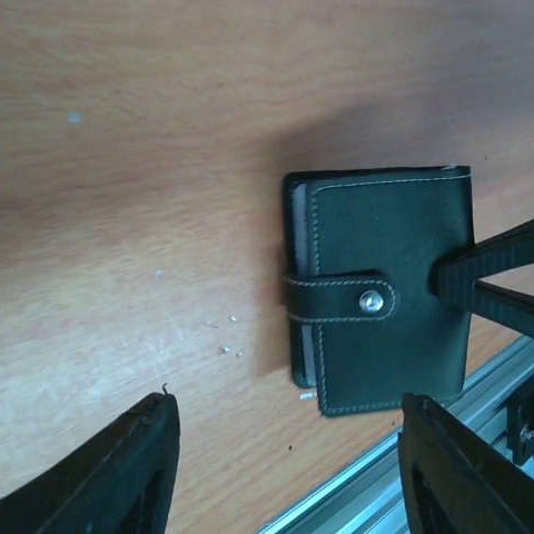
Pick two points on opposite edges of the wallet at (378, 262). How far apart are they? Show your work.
Actual size ≈ 10.5 cm
Opposite edges: (375, 169), (384, 409)
Apparent size = √((384 − 375)² + (409 − 169)²) = 240 px
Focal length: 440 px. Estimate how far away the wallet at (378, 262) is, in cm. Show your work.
Depth = focal length × actual size / apparent size = 440 × 10.5 / 240 = 19.2 cm
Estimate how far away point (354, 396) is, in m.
0.191
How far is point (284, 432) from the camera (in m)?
0.218
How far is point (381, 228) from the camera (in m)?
0.175
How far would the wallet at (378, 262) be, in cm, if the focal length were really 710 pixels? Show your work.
Depth = focal length × actual size / apparent size = 710 × 10.5 / 240 = 31.1 cm
